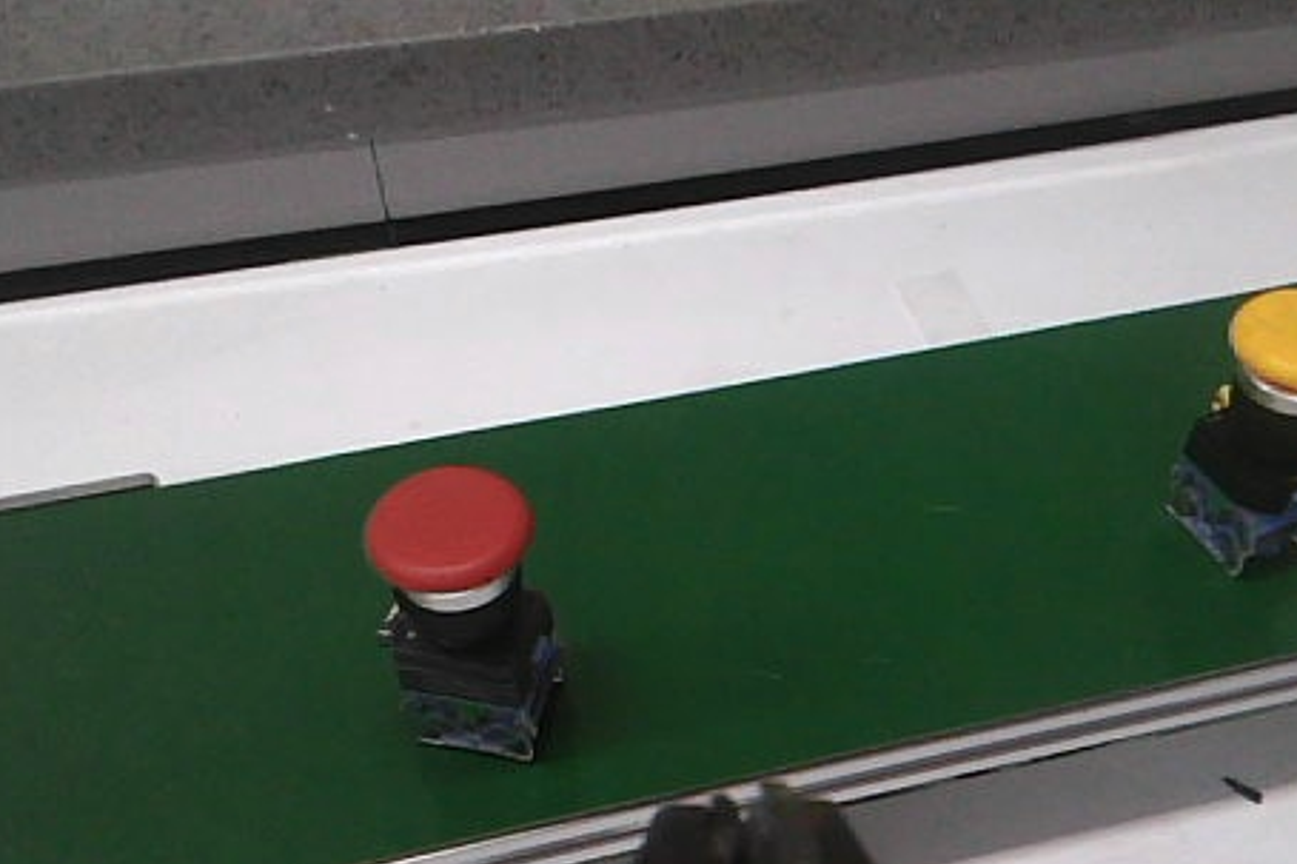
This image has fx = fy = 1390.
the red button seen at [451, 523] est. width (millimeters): 37
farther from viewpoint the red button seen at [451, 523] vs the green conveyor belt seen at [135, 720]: green conveyor belt
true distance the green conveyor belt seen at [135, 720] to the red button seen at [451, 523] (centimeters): 12.4
